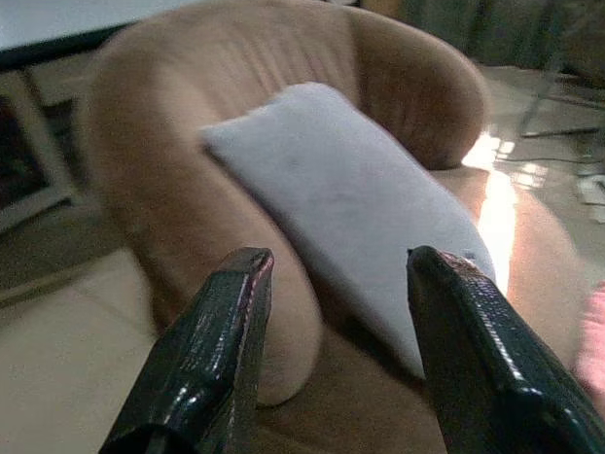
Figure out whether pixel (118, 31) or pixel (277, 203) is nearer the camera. pixel (277, 203)
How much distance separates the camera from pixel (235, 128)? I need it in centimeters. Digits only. 43.8
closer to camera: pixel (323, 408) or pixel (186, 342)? pixel (186, 342)
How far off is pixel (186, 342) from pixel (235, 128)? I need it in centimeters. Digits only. 40.0
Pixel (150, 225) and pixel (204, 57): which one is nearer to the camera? pixel (150, 225)
